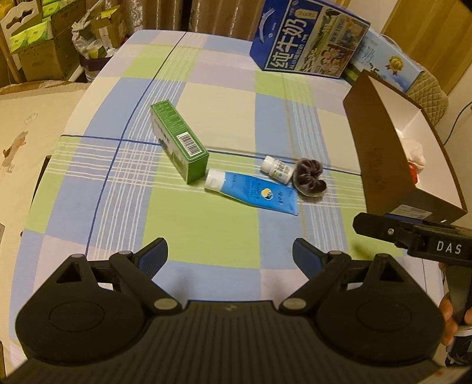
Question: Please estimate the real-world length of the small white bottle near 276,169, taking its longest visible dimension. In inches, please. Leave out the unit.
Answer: 1.9

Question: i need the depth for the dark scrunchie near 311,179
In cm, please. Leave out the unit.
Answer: 31.2

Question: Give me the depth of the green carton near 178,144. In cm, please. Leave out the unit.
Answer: 26.7

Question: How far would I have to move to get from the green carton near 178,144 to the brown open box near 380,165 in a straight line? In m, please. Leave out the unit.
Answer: 0.341

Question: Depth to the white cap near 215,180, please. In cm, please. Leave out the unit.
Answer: 28.7

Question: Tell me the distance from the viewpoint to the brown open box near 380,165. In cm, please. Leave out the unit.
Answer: 32.7

